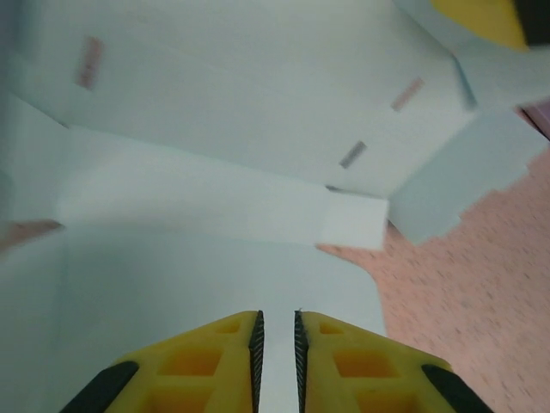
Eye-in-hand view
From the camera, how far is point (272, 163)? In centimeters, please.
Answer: 19.3 centimeters from the camera.
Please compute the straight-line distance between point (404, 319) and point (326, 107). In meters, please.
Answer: ~0.148 meters
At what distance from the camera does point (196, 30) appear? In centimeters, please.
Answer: It's about 12.9 centimeters away.
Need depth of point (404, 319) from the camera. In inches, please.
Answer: About 8.7 inches from the camera.
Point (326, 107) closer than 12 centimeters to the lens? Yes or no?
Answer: no
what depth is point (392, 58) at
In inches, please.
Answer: I'd estimate 6.2 inches.
